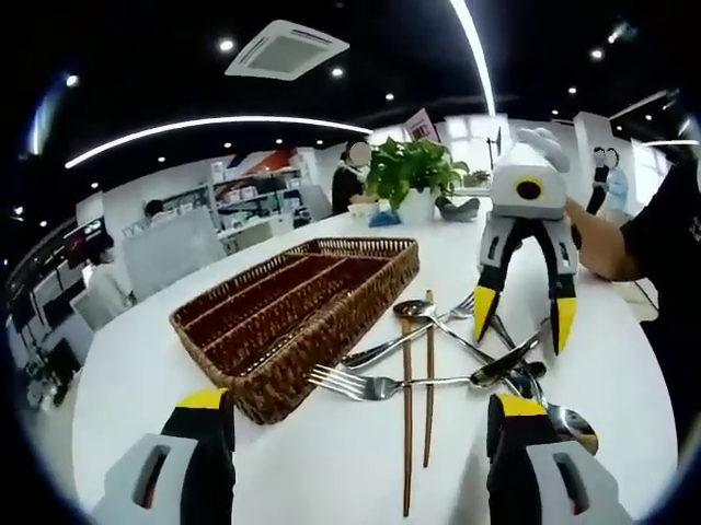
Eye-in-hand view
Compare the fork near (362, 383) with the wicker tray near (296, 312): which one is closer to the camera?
The fork is in front.
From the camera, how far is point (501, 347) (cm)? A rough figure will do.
19 centimetres from the camera.
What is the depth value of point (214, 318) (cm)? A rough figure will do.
It's about 25 centimetres away.
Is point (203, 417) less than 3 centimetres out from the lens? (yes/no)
No
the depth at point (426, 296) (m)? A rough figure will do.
Around 0.29 metres.
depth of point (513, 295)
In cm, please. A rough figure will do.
26 centimetres.
